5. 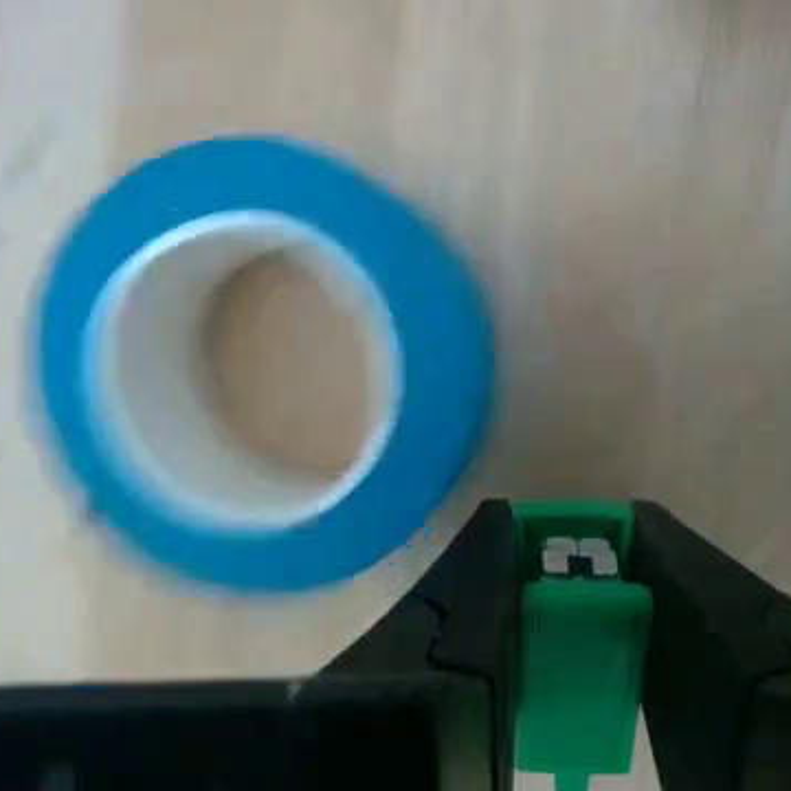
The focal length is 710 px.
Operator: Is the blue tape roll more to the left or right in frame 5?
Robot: left
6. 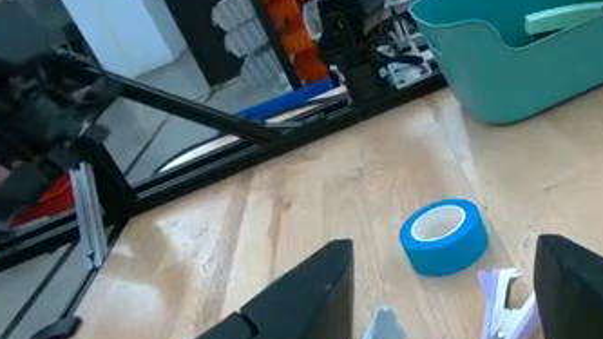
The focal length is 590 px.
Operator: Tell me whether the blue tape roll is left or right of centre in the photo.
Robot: right
